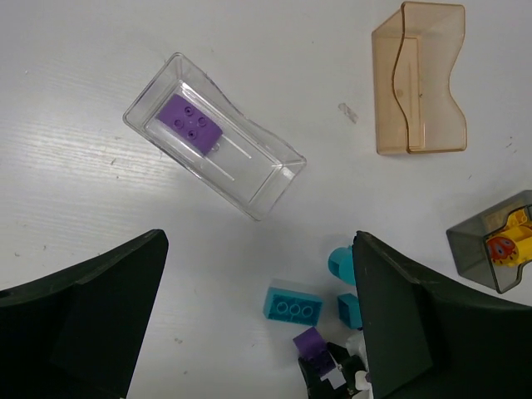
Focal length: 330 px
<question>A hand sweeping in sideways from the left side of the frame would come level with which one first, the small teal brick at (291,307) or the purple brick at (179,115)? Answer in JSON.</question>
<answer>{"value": "the purple brick"}</answer>
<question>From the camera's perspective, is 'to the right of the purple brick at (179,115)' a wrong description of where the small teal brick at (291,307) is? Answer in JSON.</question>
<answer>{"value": "no"}</answer>
